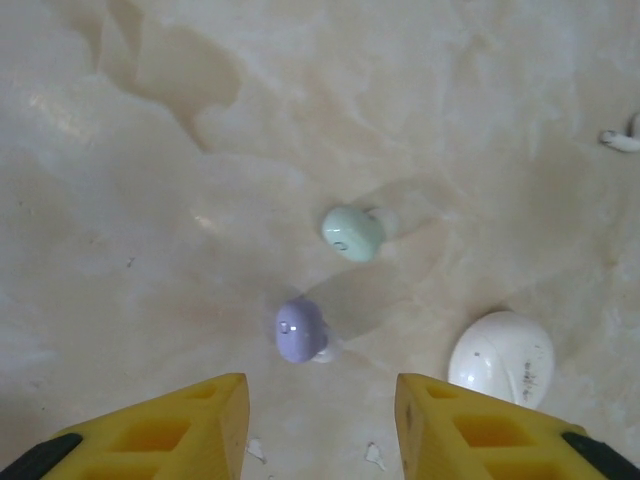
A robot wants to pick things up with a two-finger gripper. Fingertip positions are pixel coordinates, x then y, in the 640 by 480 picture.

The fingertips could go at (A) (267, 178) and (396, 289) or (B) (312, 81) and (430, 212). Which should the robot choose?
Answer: A

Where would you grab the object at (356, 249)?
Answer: [[327, 284], [363, 176]]

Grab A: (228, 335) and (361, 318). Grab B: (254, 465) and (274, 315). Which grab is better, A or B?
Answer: A

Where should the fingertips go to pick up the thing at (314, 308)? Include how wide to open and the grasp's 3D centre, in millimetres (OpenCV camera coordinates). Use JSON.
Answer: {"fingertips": [[244, 340], [347, 312]], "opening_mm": 38, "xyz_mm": [-8, 30, 135]}

